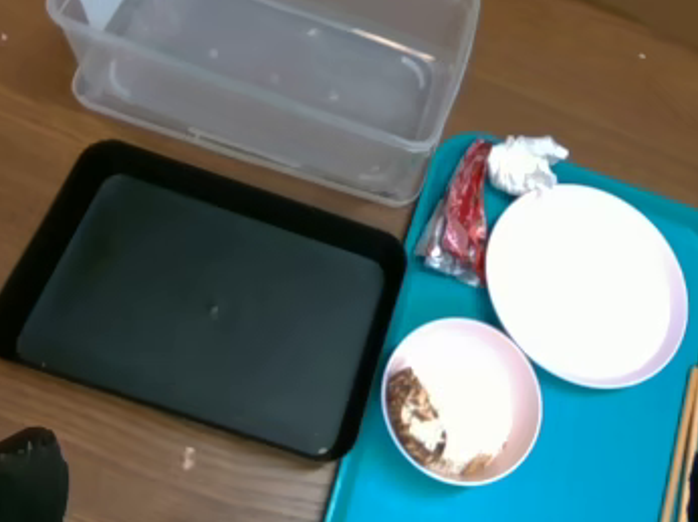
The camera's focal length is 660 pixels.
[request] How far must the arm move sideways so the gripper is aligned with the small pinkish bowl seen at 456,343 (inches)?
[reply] Right by 2.3 in
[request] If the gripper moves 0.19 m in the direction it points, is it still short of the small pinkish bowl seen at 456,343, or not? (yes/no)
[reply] Yes
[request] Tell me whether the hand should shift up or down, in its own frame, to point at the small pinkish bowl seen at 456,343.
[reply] Down
